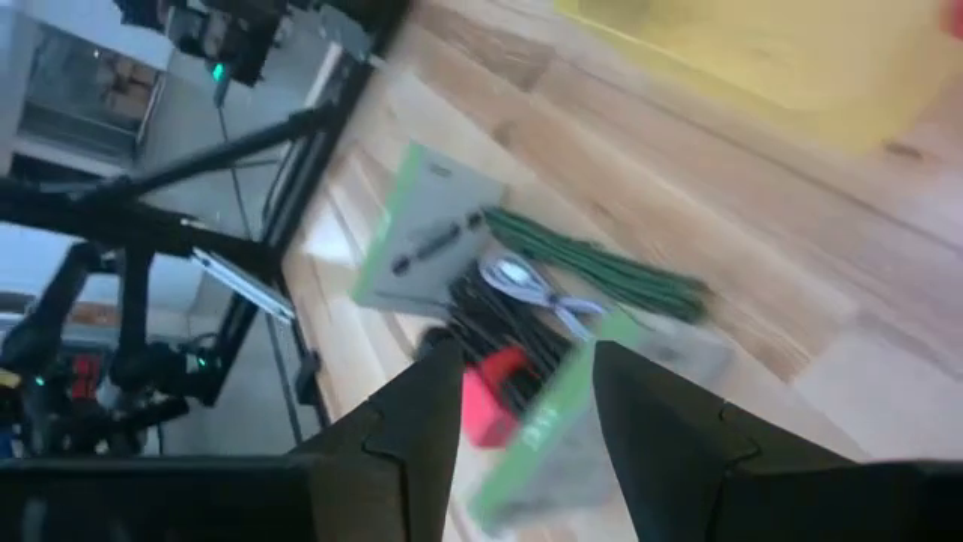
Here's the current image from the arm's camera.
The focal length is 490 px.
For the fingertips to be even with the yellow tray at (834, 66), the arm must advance 147 millimetres.
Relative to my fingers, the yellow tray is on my right.
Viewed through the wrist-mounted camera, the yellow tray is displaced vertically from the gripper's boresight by 67 millimetres up.
